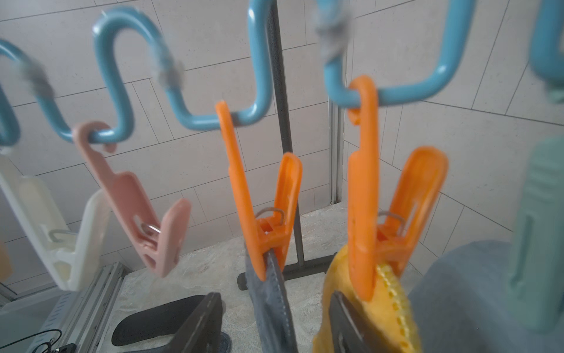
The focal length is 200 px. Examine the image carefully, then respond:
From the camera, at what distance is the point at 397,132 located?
40.3 cm

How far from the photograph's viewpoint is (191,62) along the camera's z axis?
1.505 feet

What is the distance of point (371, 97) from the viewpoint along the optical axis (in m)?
0.056

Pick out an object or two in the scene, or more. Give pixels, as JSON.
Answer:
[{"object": "green clip", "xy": [540, 232]}, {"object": "orange clip", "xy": [262, 232]}, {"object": "light grey-blue insole", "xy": [458, 289]}]

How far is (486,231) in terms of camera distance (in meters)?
0.294

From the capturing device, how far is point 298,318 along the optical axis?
0.413 meters

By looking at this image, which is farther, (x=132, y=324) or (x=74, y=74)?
(x=132, y=324)

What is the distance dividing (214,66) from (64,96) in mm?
322

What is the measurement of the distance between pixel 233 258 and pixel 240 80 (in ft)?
1.475

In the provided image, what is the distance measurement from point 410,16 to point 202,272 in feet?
2.223

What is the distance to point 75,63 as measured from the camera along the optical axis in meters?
0.406

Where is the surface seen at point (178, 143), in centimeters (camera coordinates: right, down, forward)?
(-25.4, -10.8, 52.7)

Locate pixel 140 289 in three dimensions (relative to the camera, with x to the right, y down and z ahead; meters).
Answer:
(-0.362, 0.259, 0.538)

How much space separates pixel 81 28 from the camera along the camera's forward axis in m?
0.387

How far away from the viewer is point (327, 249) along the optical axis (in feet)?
1.761

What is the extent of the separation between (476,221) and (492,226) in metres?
0.019

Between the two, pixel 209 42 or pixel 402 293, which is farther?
pixel 209 42
